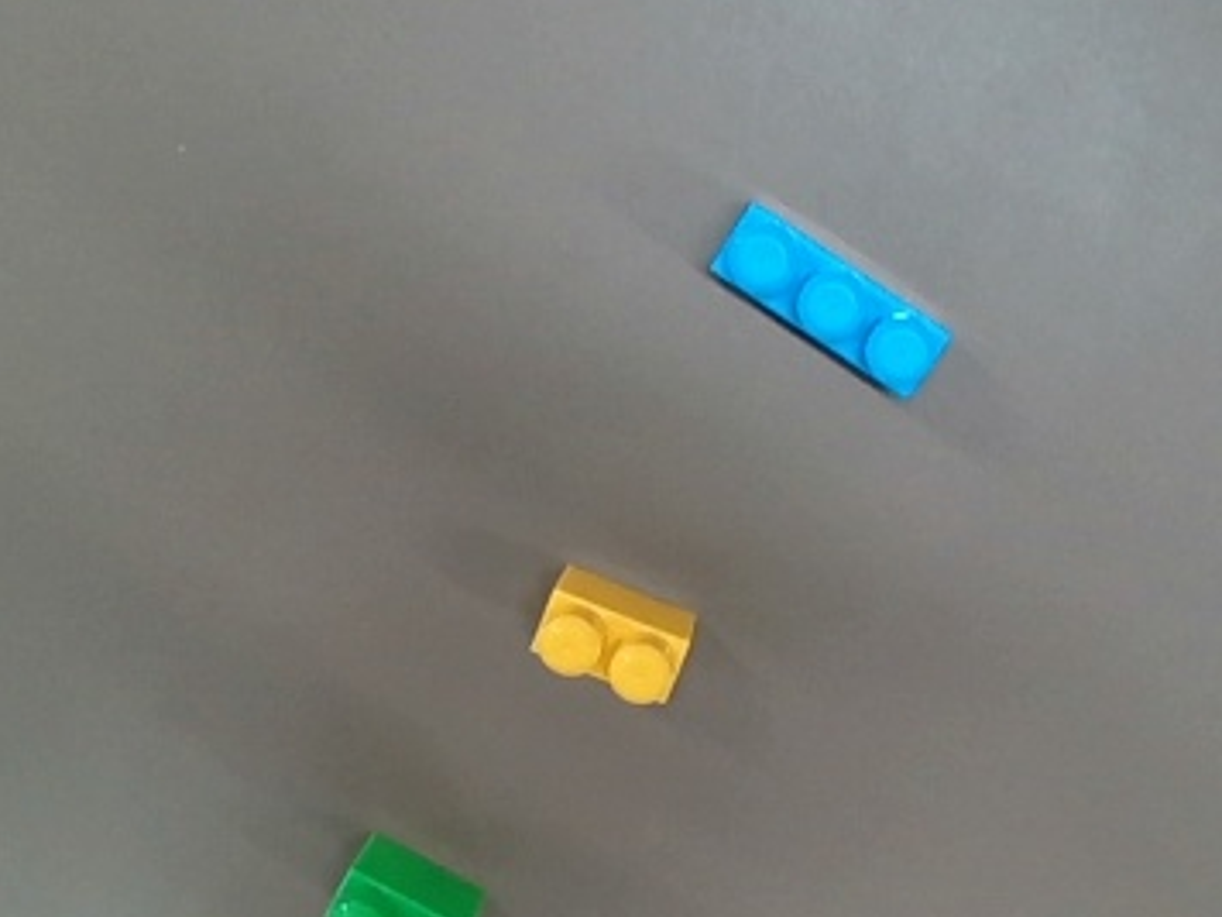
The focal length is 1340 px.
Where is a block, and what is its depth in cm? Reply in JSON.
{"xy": [774, 262], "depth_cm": 50.7}
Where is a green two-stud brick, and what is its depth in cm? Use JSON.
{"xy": [399, 904], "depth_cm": 60.3}
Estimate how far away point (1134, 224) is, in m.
0.538
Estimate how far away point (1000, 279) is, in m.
0.549
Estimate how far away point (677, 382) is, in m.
0.574
